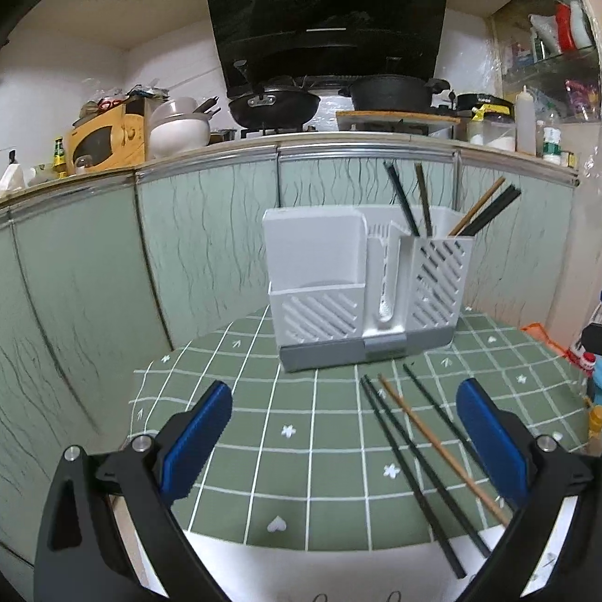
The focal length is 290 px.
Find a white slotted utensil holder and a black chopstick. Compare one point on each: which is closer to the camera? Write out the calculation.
White slotted utensil holder: at (389, 291), depth ≈ 31.9 cm
Black chopstick: at (389, 166), depth ≈ 22.7 cm
Depths: 22.7 < 31.9
Closer: black chopstick
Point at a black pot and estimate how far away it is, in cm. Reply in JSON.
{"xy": [371, 92], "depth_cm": 72.7}
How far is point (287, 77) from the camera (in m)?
0.71
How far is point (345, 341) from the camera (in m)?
0.34
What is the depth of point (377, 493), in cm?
20.1
